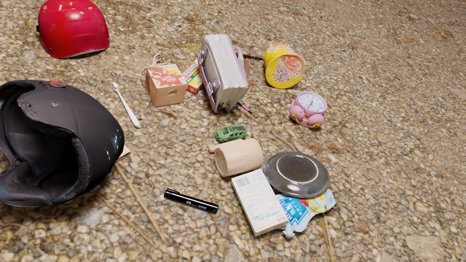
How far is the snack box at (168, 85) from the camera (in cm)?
99.0
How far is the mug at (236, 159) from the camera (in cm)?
88.6
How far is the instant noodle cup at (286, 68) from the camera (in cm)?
116.8
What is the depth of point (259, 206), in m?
0.80
